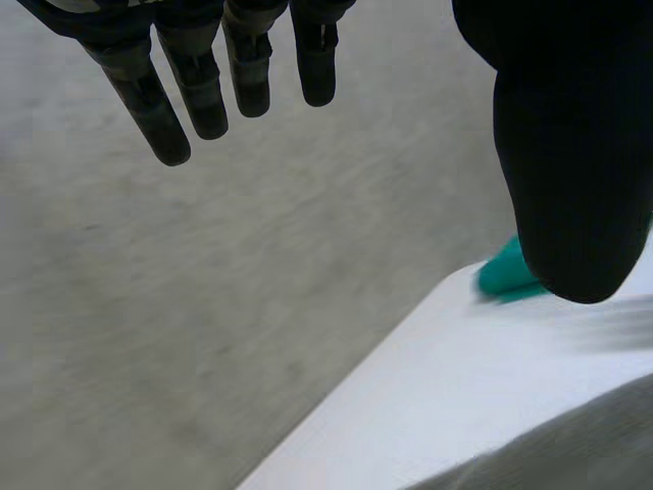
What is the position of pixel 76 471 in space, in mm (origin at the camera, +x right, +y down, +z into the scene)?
(-307, 272, 485)

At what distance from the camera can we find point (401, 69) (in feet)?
3.436

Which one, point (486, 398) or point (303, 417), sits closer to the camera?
point (486, 398)

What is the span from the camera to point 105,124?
2.050 feet

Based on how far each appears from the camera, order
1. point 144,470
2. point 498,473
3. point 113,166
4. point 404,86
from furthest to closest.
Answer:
point 404,86, point 113,166, point 144,470, point 498,473

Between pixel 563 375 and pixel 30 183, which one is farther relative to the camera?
pixel 30 183

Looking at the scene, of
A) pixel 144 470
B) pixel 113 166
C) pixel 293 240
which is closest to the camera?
pixel 144 470

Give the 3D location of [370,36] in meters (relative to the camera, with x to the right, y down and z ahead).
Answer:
(0.111, -0.544, 1.021)

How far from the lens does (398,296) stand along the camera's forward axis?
2.703ft

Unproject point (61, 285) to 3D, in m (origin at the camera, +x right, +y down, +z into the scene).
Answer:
(-0.357, 0.050, 0.533)

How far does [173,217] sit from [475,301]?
50.3cm

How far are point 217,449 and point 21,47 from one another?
0.662m

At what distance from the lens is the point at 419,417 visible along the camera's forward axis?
44.3cm

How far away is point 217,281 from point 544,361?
46.7 cm

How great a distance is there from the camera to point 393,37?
1069 millimetres

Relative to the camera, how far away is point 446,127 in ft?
3.542

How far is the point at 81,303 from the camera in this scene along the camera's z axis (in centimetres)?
53.9

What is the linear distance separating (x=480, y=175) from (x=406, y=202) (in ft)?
1.025

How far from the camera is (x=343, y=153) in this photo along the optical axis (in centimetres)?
86.2

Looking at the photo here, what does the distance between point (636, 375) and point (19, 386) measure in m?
0.642

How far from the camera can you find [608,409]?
299 millimetres

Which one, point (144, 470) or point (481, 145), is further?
point (481, 145)

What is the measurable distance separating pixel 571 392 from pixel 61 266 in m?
0.611
